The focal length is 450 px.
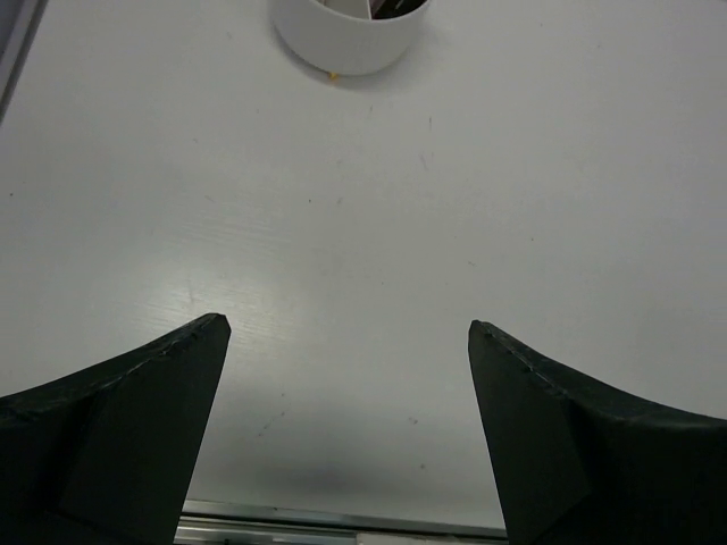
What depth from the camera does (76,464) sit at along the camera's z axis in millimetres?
73

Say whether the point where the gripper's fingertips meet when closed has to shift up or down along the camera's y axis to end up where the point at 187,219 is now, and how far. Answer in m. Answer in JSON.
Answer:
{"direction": "up", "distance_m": 0.066}

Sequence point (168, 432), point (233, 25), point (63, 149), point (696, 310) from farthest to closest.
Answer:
point (696, 310) → point (233, 25) → point (63, 149) → point (168, 432)

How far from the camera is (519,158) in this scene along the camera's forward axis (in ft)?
1.569

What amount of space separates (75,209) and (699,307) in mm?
637

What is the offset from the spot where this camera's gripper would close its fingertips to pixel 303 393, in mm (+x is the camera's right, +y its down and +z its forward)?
(-45, 83, 233)

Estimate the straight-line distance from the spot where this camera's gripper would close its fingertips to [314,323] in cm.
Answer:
25.0

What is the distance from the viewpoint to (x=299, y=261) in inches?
15.84

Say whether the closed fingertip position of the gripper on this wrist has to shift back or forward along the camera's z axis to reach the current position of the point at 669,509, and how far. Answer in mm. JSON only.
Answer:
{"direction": "back", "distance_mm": 93}

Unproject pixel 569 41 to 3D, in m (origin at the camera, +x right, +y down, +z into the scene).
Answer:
(0.246, -0.281, 0.527)

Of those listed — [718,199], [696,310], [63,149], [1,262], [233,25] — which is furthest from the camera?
[718,199]

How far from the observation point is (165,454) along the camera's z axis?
106mm

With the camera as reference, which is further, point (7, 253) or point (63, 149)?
point (63, 149)

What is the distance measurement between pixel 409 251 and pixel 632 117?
1.106 ft

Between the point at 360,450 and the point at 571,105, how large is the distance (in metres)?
0.442

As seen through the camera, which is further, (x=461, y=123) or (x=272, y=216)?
(x=461, y=123)

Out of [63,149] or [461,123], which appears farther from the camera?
[461,123]

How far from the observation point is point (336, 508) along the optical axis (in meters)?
0.372

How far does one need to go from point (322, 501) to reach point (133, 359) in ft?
1.041

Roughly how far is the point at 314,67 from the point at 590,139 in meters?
0.319

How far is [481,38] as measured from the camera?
49.7 cm

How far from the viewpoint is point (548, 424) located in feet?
0.278

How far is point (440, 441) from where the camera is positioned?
1.318ft

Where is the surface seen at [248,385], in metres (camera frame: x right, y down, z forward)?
(-0.097, 0.091, 0.373)

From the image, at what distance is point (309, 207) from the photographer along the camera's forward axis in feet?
1.357

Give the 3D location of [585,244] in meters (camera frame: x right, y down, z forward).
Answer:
(0.239, -0.034, 0.477)

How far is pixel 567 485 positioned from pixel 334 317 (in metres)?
0.329
